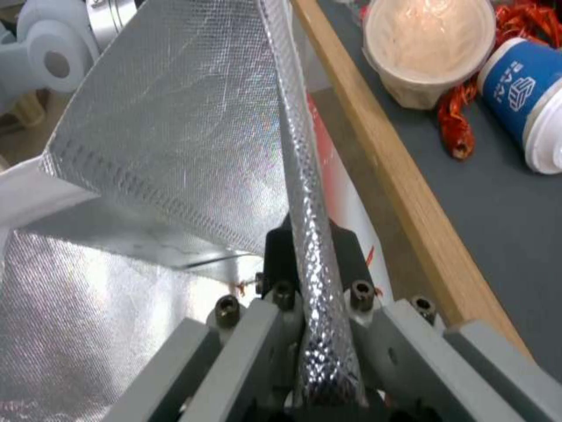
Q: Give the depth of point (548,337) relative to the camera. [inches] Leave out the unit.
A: 8.9
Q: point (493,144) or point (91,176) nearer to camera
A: point (91,176)
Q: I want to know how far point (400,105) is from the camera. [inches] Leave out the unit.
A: 14.5
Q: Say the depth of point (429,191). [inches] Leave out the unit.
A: 12.0
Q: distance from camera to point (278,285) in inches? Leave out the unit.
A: 4.0
